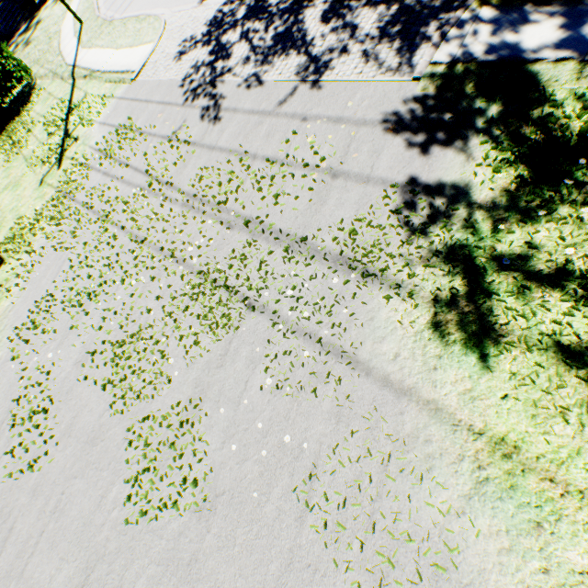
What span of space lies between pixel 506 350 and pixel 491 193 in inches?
83.9

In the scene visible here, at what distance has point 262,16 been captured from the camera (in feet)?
26.9

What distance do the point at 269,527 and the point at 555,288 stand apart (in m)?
4.31

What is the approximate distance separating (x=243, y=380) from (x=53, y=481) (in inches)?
157

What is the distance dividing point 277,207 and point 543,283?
4046 mm

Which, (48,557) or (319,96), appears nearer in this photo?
(48,557)

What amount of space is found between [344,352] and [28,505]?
6126 mm

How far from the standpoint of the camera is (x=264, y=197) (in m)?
5.59

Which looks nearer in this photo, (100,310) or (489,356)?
(489,356)

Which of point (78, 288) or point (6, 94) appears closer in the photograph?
point (78, 288)

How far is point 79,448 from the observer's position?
202 inches

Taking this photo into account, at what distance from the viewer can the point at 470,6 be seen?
5.21 metres

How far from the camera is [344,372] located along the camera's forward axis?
3.85 m

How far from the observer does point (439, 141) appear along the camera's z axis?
4.57 meters

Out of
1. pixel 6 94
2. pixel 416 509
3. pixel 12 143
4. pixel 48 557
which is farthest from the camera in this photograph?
pixel 6 94

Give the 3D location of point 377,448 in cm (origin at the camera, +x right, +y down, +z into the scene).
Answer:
(96, 179, 339)

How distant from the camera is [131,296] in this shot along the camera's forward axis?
604cm

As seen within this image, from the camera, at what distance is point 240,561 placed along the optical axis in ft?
11.5

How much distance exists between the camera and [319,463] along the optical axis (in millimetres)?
3570

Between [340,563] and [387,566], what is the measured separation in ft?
1.61

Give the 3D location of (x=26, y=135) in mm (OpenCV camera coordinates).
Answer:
(-11686, -6915, 12828)

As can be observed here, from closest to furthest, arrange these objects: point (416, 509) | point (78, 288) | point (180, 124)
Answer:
point (416, 509) → point (78, 288) → point (180, 124)

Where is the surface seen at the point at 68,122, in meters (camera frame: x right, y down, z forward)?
(-8.68, -6.60, 11.32)
